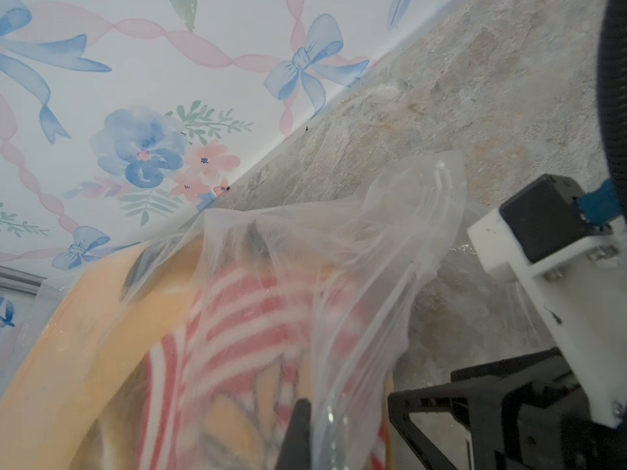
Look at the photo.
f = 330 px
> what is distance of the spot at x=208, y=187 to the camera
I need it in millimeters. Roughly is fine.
approx. 646mm
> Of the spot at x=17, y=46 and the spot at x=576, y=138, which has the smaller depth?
the spot at x=576, y=138
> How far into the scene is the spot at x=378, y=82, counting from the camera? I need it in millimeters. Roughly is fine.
approx. 511mm
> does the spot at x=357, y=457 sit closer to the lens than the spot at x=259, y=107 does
yes
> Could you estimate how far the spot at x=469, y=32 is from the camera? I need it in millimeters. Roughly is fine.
approx. 448mm
